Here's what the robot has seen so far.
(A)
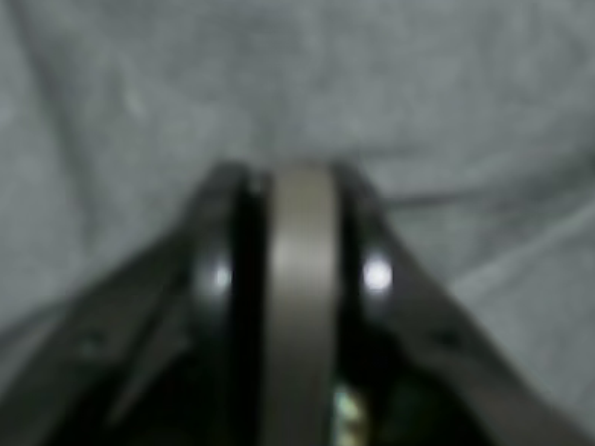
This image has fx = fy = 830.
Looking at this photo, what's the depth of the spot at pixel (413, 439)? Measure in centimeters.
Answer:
8.7
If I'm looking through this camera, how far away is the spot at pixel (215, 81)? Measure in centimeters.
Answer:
12.2
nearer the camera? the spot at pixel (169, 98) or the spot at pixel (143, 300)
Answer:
spot at pixel (143, 300)
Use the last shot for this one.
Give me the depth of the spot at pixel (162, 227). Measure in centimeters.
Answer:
11.3
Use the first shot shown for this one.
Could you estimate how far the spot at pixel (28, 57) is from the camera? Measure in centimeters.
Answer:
10.6
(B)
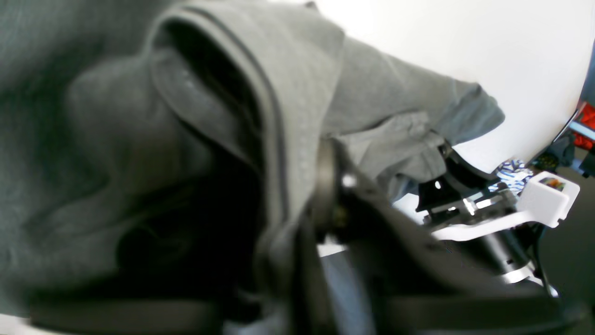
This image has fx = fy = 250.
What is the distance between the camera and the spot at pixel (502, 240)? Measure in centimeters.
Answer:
21.7
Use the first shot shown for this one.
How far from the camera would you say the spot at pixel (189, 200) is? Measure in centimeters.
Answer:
11.3
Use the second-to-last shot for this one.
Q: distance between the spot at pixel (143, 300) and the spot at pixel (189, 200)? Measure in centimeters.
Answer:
2.4
